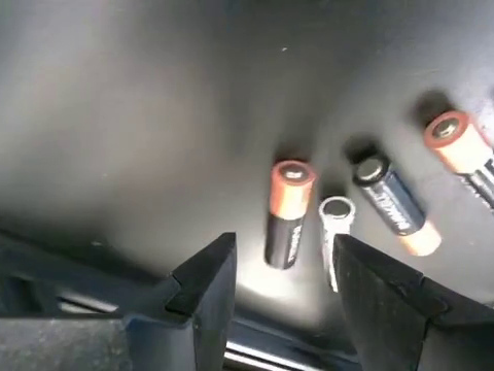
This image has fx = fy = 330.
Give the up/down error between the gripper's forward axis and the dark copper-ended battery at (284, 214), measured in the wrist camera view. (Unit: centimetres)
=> Up 0.2 centimetres.
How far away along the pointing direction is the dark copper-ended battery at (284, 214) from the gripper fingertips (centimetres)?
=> 2.0 centimetres.
